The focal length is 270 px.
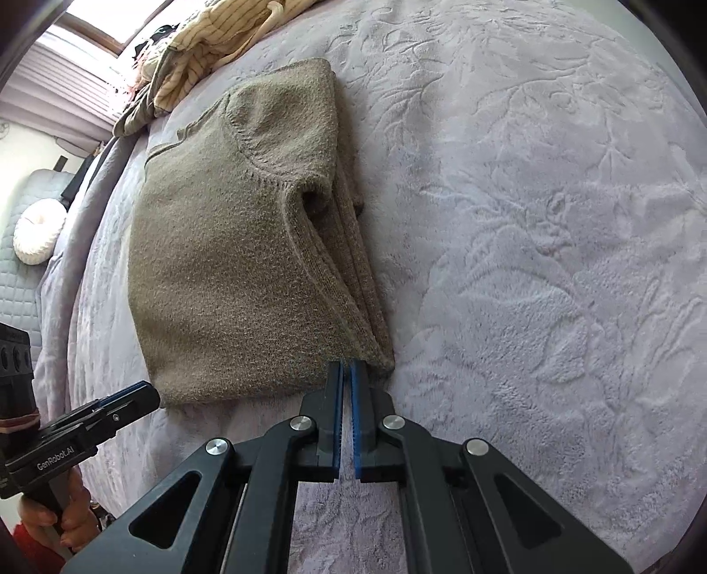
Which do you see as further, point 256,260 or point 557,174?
point 256,260

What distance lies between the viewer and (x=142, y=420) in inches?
7.34

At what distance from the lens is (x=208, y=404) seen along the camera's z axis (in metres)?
0.15

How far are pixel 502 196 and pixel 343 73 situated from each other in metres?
0.17

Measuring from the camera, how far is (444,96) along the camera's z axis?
0.12 meters

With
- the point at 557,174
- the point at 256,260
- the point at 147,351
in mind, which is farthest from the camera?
the point at 147,351

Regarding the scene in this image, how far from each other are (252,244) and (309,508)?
0.14 m

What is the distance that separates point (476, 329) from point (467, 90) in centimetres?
13.8

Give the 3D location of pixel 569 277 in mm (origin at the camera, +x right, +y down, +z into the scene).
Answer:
(85, -8, 78)

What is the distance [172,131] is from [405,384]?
0.43 metres

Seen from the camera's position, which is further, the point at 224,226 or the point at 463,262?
the point at 224,226

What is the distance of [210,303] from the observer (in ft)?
0.47

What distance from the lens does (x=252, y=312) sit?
0.428ft

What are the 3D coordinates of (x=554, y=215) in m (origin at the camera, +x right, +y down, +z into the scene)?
(0.085, -0.035, 0.084)

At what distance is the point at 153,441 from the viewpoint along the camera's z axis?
176 mm

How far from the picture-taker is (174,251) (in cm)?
15.7

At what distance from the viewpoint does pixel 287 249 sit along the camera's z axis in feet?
0.40
